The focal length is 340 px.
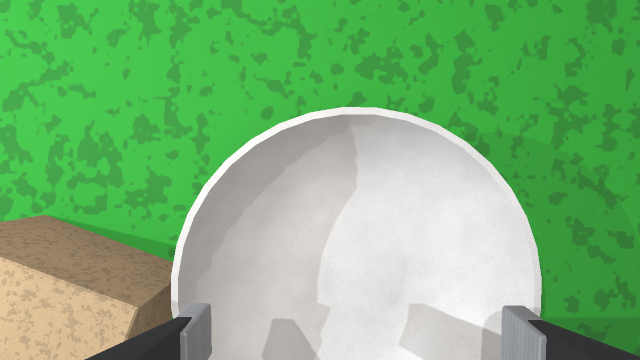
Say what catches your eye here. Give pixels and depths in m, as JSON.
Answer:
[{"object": "bowl", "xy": [356, 244], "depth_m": 0.185}, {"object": "box", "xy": [74, 291], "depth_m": 0.133}]

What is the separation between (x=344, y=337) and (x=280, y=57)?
0.509ft

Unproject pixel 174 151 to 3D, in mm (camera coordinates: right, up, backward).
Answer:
(-79, 15, -187)

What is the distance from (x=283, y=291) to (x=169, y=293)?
0.057 m

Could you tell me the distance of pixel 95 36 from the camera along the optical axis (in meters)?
0.185

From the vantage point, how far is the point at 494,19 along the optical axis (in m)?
0.185

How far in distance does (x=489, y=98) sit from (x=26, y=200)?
258 millimetres

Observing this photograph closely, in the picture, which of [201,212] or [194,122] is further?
[194,122]

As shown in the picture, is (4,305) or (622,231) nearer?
(4,305)

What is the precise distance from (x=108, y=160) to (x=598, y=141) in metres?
0.267

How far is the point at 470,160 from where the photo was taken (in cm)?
14.7

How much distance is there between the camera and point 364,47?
0.186 meters

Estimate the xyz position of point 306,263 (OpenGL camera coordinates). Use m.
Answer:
(-0.007, -0.045, -0.185)

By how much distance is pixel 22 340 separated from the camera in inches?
5.26

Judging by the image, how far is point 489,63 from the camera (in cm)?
18.6

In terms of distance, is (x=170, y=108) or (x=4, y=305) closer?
(x=4, y=305)

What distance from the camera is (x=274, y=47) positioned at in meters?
0.185

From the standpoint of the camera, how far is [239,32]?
18.5cm
